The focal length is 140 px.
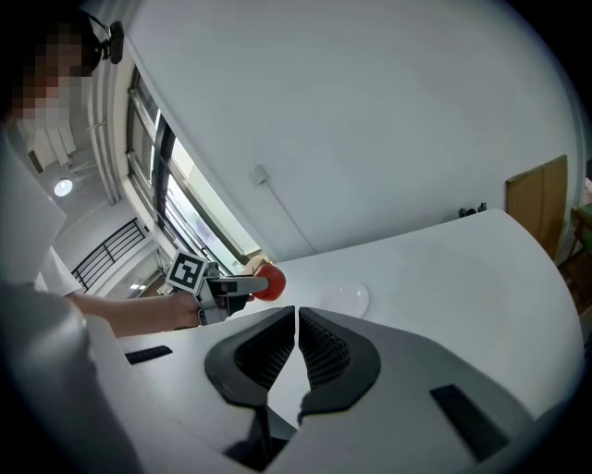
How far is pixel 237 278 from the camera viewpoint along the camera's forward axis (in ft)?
0.77

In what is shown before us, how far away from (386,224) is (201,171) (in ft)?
3.63

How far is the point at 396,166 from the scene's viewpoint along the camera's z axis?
421 mm

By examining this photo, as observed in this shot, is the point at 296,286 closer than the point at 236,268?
Yes

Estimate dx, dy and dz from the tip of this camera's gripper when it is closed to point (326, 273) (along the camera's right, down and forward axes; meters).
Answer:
(0.121, 0.091, 0.433)

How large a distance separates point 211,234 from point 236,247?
1.402 ft

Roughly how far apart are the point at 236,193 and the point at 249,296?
67.7 centimetres

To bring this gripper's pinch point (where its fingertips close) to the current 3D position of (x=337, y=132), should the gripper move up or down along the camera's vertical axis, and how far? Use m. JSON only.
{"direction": "up", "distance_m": 0.441}

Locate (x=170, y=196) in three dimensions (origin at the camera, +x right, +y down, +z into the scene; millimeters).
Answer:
(-1979, -636, 1705)

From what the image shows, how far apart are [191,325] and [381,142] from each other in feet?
2.43

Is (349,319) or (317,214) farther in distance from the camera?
(317,214)

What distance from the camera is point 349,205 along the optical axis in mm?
582

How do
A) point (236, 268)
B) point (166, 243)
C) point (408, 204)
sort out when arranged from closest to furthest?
1. point (408, 204)
2. point (236, 268)
3. point (166, 243)

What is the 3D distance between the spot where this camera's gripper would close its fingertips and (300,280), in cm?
52.6

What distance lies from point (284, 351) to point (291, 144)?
646 mm

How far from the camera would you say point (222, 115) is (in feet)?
1.74

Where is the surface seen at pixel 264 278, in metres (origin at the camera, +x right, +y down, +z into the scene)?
(-0.062, 0.077, 0.254)

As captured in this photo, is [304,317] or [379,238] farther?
[379,238]

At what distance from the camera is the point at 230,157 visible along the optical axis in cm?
65.9

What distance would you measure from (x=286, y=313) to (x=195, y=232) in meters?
2.39

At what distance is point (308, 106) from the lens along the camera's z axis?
16.38 inches

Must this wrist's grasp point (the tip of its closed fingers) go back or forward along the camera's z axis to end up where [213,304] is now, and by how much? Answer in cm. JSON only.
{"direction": "forward", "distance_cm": 9.5}

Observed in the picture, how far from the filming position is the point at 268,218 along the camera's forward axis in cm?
79.4

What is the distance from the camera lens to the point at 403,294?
276 mm

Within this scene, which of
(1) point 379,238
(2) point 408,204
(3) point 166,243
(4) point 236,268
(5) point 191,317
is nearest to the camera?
(5) point 191,317

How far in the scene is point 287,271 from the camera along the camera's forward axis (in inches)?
29.67

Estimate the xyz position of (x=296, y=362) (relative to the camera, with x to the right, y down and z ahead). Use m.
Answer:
(-0.002, 0.339, 0.305)
